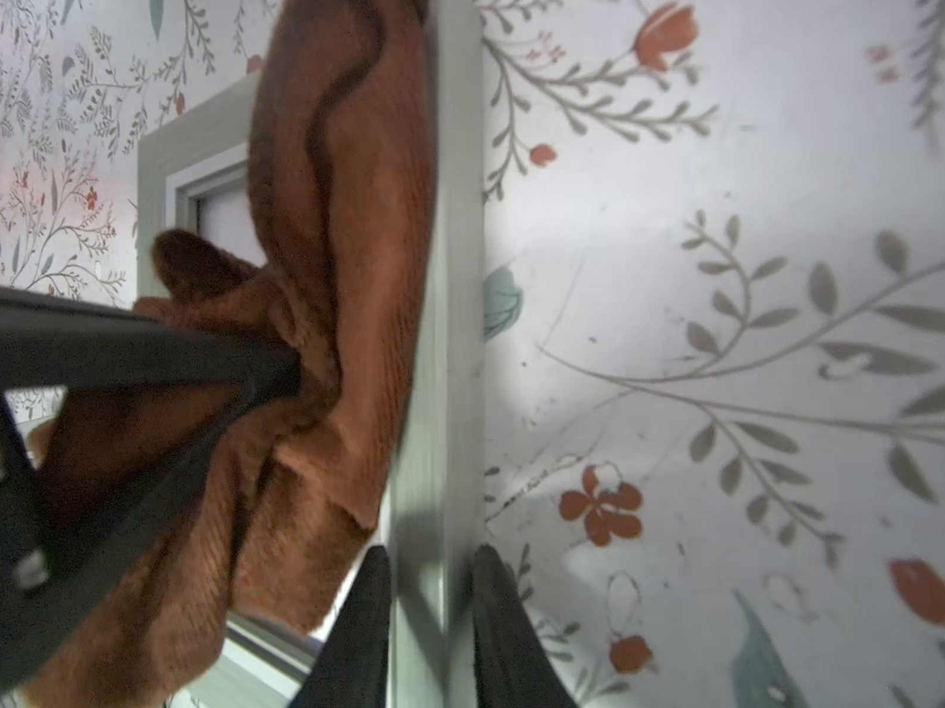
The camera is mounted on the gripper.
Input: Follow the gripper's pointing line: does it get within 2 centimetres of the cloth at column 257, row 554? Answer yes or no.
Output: no
